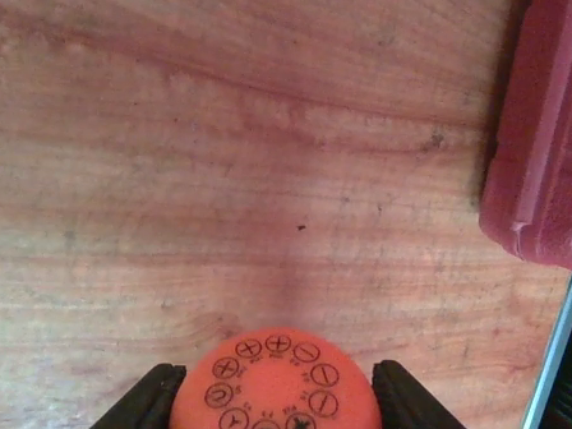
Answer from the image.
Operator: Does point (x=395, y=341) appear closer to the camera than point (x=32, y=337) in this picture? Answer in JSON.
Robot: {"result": false}
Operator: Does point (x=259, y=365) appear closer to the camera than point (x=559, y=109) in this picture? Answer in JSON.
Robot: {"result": true}
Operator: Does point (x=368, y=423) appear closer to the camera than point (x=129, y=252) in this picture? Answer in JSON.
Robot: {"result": true}
